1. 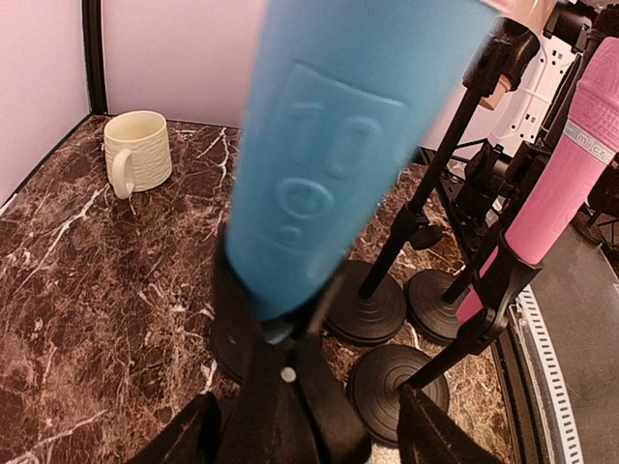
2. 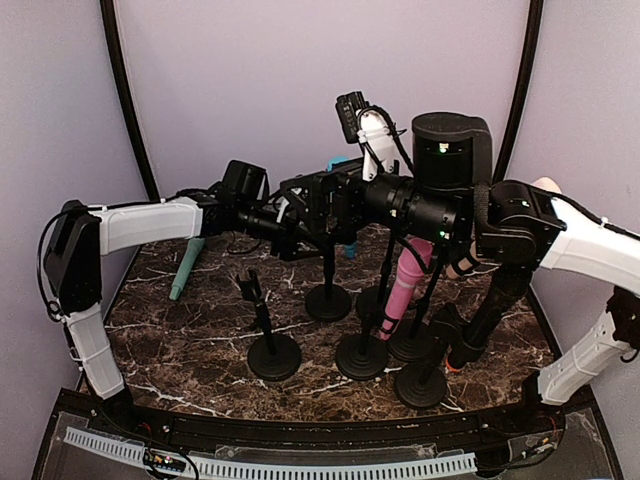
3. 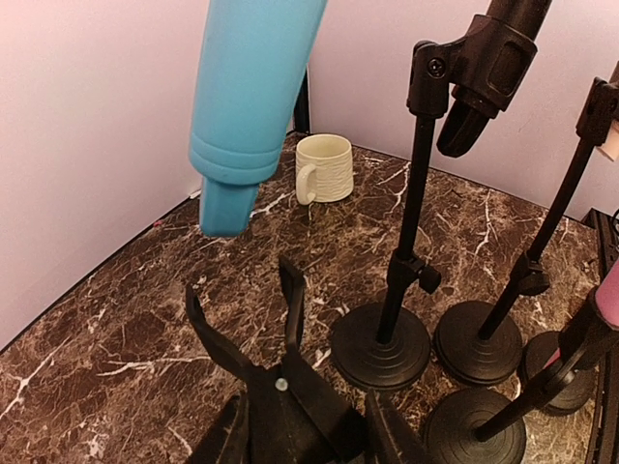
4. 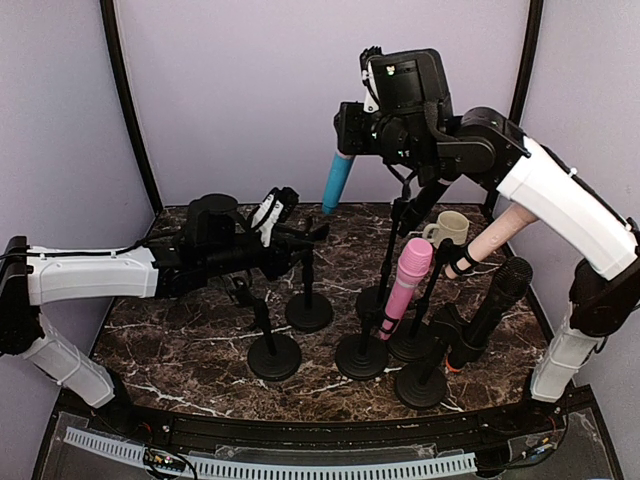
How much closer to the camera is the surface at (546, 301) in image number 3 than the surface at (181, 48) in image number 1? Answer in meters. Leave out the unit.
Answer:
0.191
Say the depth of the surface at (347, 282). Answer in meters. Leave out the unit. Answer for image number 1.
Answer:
0.374
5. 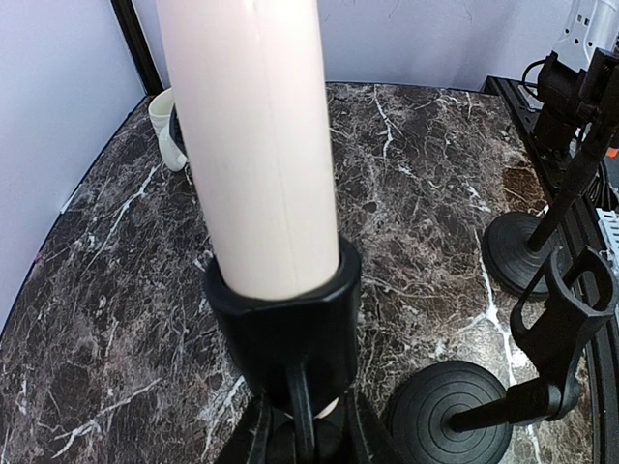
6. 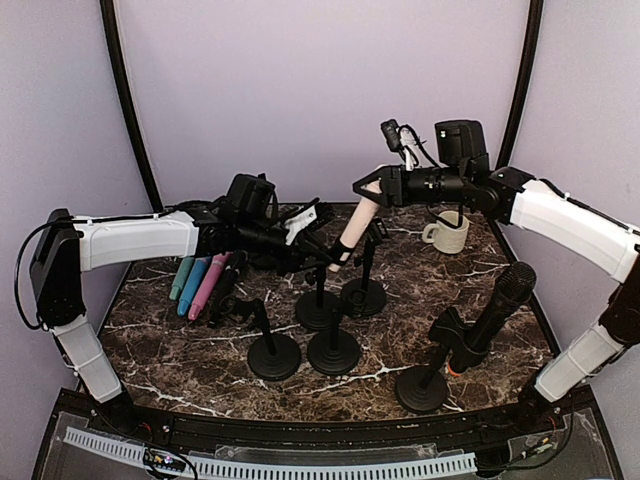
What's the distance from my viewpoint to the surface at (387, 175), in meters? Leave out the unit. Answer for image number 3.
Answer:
0.614
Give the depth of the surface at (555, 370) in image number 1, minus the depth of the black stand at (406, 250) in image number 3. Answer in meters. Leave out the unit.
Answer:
0.096
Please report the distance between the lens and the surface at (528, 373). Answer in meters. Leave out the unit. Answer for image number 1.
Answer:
0.335
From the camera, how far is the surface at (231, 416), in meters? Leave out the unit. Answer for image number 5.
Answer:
0.255
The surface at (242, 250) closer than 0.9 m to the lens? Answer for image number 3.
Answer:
yes
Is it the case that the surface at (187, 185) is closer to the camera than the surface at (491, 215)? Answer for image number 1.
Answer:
yes
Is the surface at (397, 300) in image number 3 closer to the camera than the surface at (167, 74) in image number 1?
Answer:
yes
